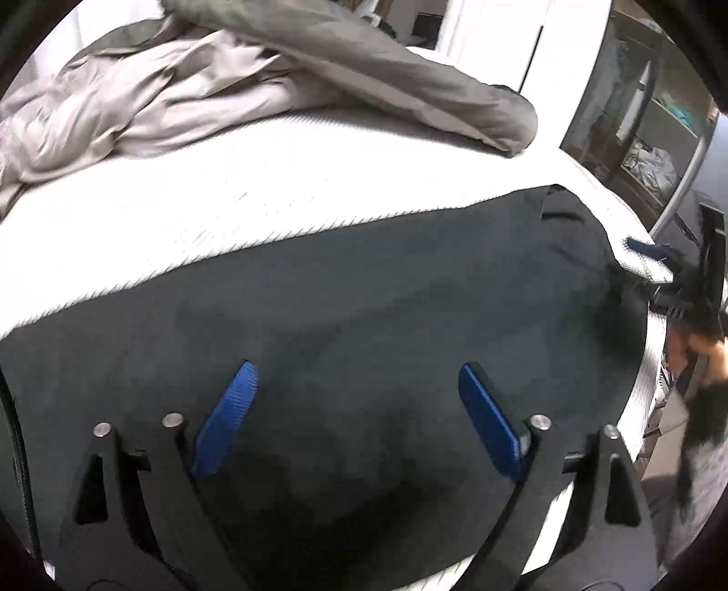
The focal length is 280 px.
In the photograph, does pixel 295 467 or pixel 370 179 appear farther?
pixel 370 179

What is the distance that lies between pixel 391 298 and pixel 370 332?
0.037 meters

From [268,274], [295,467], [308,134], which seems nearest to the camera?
[295,467]

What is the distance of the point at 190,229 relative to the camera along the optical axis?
26.6 cm

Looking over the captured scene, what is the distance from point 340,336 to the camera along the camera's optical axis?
7.78 inches

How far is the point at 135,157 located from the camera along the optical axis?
368 millimetres

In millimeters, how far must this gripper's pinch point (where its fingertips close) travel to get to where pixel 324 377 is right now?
55

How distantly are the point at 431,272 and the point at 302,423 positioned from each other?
6.58 inches

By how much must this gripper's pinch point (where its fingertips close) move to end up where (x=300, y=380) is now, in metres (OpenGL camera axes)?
(-0.037, -0.021, -0.042)

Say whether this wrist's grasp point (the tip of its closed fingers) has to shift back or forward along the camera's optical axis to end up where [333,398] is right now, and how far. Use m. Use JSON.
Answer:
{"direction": "forward", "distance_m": 0.037}

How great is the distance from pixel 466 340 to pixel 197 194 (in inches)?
14.04

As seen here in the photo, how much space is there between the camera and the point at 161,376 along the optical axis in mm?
156

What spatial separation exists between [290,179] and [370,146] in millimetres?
207

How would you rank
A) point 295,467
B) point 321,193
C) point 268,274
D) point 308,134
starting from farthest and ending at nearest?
1. point 308,134
2. point 321,193
3. point 268,274
4. point 295,467

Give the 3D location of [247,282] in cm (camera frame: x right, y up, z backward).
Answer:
(-8.9, 0.9, -21.5)

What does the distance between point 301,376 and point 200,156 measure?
1.387 ft

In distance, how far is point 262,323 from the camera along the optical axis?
195mm

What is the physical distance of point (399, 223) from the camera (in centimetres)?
28.7

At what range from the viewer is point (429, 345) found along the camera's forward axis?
0.656 ft

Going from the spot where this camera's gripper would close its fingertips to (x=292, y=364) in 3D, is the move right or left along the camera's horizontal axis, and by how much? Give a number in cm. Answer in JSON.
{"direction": "left", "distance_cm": 4.3}

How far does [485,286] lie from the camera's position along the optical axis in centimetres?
24.3

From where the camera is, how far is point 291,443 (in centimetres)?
14.6

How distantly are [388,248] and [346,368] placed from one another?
12.7cm

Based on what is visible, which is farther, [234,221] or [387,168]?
[387,168]

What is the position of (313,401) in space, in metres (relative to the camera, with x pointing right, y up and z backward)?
(-0.028, -0.067, -0.165)

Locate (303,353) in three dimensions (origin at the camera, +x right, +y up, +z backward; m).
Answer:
(-0.037, -0.040, -0.186)

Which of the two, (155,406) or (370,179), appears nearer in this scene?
(155,406)
